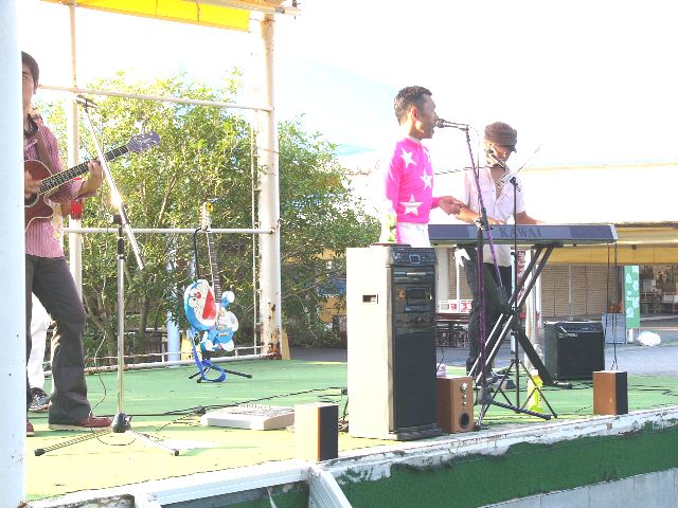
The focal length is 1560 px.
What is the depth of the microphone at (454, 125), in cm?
755.0
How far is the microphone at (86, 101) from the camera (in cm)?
680.0
